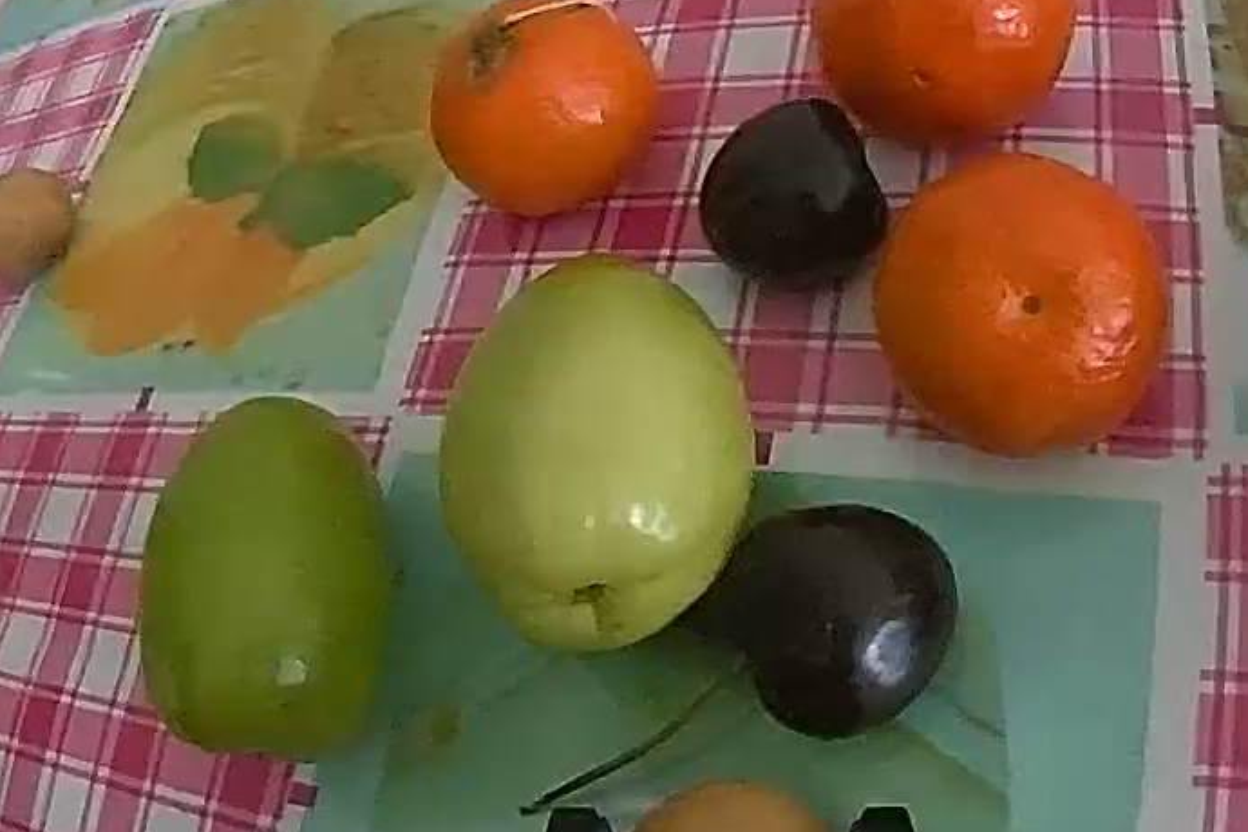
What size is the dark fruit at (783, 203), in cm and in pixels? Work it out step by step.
Physical size ≈ 2.5 cm
Edges: (705, 235), (870, 169)
Size in the image = √((870 - 705)² + (235 - 169)²) = 178 px
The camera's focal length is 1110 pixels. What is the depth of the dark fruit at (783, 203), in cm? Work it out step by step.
Distance from the camera = focal length · physical size / size in the image = 1110 · 2.5 / 178 = 15.6 cm
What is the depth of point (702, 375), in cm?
12.5
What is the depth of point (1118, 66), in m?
0.161
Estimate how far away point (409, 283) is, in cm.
18.2
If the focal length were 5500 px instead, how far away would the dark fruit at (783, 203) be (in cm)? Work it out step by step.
Distance from the camera = focal length · physical size / size in the image = 5500 · 2.5 / 178 = 77.2 cm
